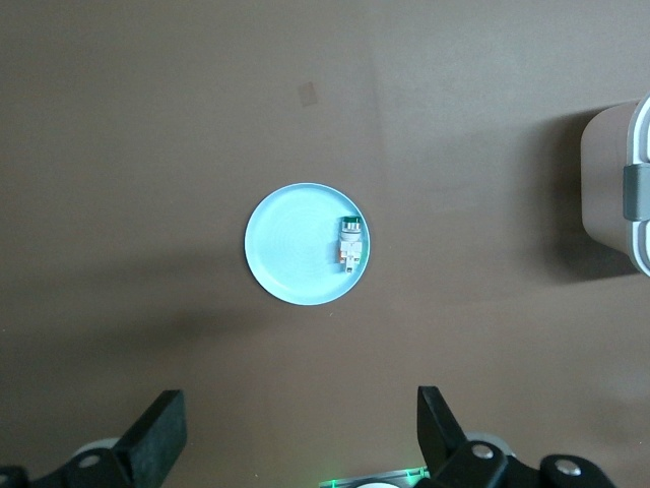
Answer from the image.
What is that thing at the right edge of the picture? A pale container with a grey clasp
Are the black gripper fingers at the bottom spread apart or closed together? Spread apart
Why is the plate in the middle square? It isn't square, it's round
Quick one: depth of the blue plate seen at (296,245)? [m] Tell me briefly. The camera is 0.598 metres from the blue plate seen at (296,245).
